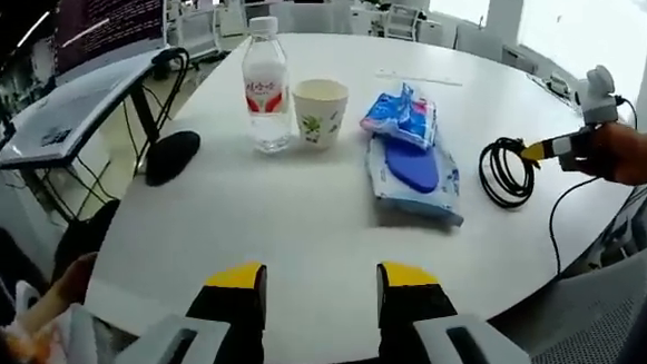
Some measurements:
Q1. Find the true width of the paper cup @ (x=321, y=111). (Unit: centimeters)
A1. Approximately 6.0 centimeters.

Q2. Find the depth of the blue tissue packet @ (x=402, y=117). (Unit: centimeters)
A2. I'd say 31.8 centimeters.

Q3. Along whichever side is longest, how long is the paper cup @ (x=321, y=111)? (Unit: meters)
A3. 0.094 meters or so.

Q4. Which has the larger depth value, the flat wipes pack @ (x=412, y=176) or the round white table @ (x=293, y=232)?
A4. The farther one is the flat wipes pack.

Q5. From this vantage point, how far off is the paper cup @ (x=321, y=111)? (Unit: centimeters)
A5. The camera is 27.9 centimeters from the paper cup @ (x=321, y=111).

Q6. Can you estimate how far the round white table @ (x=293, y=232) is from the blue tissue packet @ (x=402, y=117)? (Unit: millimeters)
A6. Roughly 216 millimeters.

